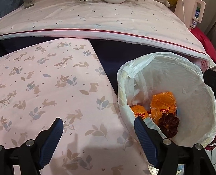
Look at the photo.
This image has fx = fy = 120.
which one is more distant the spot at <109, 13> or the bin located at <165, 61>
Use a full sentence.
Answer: Of the spot at <109, 13> and the bin located at <165, 61>, the one farther from the camera is the spot at <109, 13>.
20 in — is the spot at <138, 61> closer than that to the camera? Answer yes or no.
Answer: Yes.
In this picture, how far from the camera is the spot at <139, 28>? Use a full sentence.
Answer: The z-distance from the camera to the spot at <139, 28> is 340 mm.
